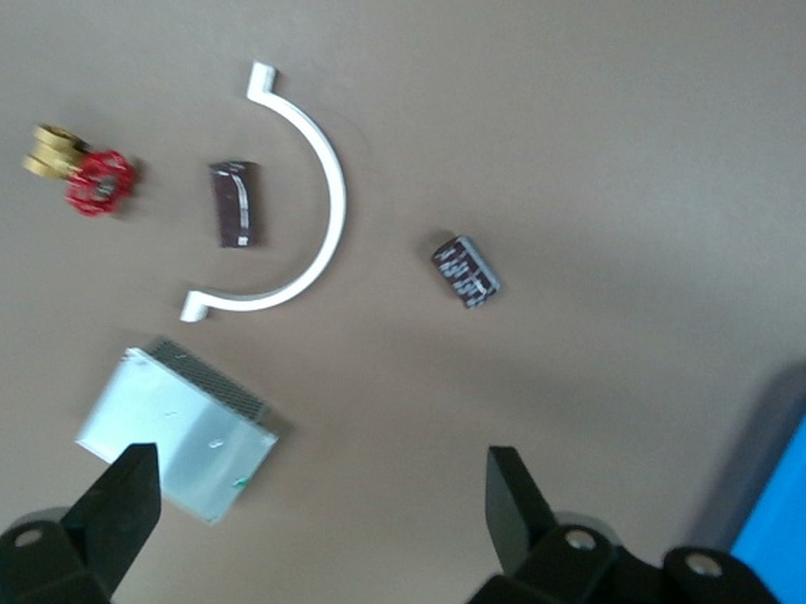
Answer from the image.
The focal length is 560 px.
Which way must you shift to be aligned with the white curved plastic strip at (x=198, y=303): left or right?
left
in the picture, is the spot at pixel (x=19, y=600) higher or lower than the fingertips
lower
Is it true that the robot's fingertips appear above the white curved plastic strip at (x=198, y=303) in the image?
no
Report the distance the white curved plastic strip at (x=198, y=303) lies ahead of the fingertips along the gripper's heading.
around 0.256 metres
